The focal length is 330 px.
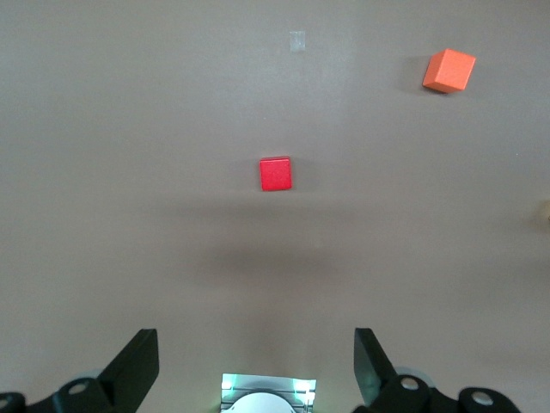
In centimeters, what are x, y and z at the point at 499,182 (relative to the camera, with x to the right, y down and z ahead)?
(39.8, -4.9, 59.1)

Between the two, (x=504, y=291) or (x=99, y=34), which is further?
(x=504, y=291)

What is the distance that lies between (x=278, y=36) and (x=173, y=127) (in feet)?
0.754

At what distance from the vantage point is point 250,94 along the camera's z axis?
554 millimetres

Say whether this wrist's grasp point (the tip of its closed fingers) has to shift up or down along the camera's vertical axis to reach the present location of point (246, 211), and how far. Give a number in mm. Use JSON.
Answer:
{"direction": "up", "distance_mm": 60}

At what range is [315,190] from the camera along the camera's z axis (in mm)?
594

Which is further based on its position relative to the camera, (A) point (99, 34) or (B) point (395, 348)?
(B) point (395, 348)

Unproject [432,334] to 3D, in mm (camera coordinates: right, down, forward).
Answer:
(313, 250, 667)

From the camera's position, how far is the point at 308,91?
1.814 ft

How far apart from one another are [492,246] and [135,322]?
27.79 inches

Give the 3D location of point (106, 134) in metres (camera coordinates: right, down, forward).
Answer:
(-0.293, -0.130, 0.569)

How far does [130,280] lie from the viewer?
0.636 m

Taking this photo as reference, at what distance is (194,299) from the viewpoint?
646 millimetres

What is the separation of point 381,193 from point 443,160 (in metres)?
0.119

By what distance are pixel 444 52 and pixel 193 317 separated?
634mm

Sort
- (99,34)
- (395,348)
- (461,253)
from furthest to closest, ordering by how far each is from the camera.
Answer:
1. (395,348)
2. (461,253)
3. (99,34)

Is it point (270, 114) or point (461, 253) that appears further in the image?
point (461, 253)

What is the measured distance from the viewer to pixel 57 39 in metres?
0.532

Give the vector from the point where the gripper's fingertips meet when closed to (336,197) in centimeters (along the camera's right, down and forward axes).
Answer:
(11.6, -8.5, 43.3)

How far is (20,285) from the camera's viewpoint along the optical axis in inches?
25.15

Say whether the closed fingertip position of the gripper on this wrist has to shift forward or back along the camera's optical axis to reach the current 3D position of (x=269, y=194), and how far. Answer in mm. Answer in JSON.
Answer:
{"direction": "forward", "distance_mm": 431}

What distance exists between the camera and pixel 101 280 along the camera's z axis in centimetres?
63.7

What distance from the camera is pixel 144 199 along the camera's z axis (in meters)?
0.597

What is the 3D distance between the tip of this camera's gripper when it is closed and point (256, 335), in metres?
0.538

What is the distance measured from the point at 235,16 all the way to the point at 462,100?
0.399 meters

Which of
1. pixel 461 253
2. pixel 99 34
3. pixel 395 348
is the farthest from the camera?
pixel 395 348

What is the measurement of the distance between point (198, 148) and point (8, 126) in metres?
0.328
